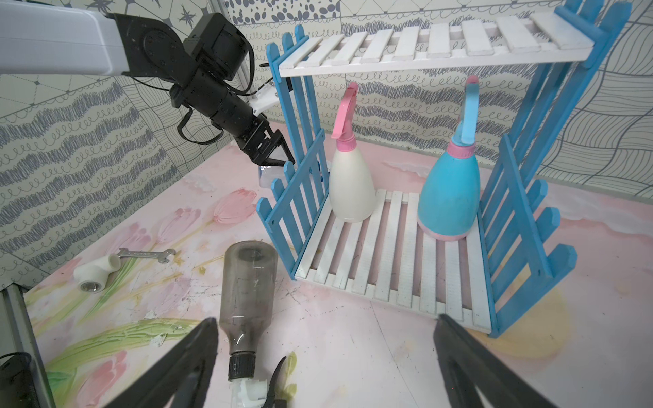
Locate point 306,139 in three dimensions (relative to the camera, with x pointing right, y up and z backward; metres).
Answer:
(-0.027, 0.090, -0.370)

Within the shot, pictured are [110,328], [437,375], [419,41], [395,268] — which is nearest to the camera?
[419,41]

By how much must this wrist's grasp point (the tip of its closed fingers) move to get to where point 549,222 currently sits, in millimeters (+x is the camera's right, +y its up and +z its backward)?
(202, 31, -110)

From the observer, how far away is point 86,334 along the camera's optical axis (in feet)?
1.261

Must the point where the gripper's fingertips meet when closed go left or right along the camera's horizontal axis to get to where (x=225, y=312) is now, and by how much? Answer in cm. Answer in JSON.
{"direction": "left", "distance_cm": 12.9}

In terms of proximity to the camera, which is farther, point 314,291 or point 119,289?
point 119,289

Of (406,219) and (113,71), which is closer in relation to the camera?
(113,71)

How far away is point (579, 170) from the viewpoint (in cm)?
43.1

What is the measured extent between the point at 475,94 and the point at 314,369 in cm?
37.6

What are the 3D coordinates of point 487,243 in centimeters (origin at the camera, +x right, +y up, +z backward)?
(25.1, -6.3, -35.0)

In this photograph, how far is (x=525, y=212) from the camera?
23.6 centimetres

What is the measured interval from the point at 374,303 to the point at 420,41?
321 mm

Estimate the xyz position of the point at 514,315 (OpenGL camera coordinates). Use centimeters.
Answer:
(20.6, -11.7, -24.6)

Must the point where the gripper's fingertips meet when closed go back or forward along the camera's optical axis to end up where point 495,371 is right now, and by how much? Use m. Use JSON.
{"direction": "back", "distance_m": 0.030}

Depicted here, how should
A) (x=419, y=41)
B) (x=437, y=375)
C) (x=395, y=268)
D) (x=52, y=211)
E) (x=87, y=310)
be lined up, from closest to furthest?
(x=419, y=41) → (x=437, y=375) → (x=395, y=268) → (x=87, y=310) → (x=52, y=211)

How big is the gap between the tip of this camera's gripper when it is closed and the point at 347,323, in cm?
26.4

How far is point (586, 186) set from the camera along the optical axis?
0.436 meters

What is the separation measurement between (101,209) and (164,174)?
0.163 metres

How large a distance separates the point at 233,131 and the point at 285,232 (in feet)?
0.655

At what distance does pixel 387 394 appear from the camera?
0.271 m

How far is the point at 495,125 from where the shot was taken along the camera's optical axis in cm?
46.1

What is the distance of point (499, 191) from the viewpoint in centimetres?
32.8

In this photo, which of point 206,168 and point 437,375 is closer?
point 437,375

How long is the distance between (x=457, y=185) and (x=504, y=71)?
257 millimetres

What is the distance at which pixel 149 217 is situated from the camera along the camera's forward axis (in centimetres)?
56.4

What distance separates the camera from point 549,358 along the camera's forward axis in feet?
0.883

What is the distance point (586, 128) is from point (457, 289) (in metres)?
0.357
